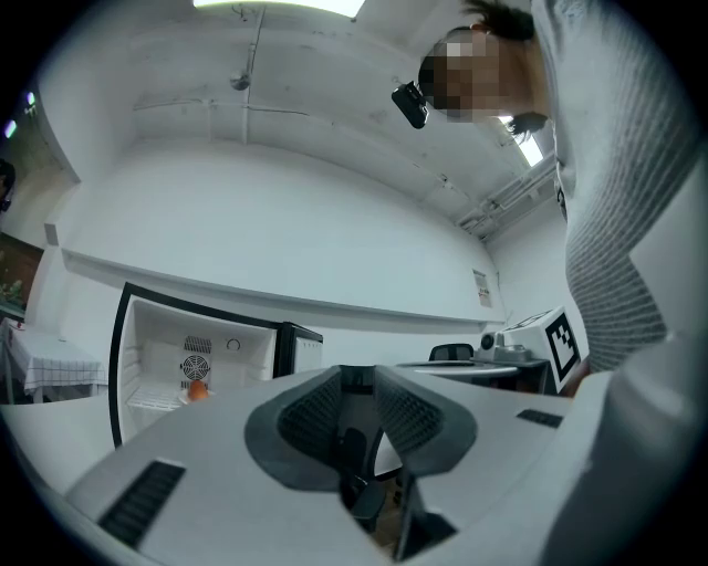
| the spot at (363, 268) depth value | 1.3 m |
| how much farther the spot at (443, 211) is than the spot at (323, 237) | 0.9 m |
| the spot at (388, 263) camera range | 1.4 m |
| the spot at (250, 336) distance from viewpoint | 0.5 m |
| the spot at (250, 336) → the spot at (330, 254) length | 0.8 m |
